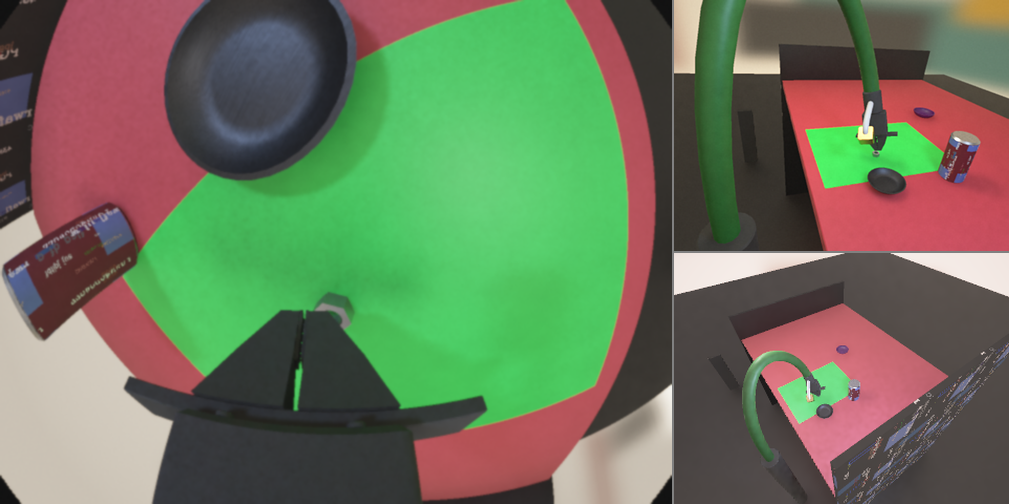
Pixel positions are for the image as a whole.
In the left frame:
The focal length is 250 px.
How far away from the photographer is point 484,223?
96 millimetres

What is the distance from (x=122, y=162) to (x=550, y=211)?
0.886ft

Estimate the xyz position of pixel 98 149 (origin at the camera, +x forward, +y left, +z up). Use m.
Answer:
(0.137, 0.211, 0.091)

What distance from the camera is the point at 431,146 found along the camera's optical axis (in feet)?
0.288

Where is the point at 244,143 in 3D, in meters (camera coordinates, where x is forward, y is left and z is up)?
(0.100, 0.041, 0.049)

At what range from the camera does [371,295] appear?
12.8 centimetres

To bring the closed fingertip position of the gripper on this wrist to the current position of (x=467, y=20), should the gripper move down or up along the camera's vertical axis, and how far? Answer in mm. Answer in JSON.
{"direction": "up", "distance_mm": 116}

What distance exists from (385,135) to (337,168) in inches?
0.98

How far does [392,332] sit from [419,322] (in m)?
0.017

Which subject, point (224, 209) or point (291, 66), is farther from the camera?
point (224, 209)

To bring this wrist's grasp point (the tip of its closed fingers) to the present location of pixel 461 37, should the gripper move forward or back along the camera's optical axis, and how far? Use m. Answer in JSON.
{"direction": "back", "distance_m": 0.038}

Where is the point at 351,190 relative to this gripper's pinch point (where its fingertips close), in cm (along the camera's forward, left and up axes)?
(0.5, -1.9, 5.2)

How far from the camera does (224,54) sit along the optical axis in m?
0.082

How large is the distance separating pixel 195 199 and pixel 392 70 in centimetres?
12.3

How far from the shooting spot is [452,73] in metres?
0.071

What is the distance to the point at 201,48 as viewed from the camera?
3.10 inches

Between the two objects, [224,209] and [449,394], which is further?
[449,394]

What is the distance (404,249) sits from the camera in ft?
0.366

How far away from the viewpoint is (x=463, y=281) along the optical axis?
0.111 metres

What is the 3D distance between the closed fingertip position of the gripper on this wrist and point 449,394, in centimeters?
13.9

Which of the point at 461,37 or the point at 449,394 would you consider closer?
the point at 461,37

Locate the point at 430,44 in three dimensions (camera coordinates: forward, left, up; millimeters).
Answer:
(68, -36, 79)

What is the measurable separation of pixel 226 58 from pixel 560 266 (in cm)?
19.1

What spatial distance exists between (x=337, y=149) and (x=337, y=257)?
2.04 inches

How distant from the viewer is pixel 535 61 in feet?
0.184
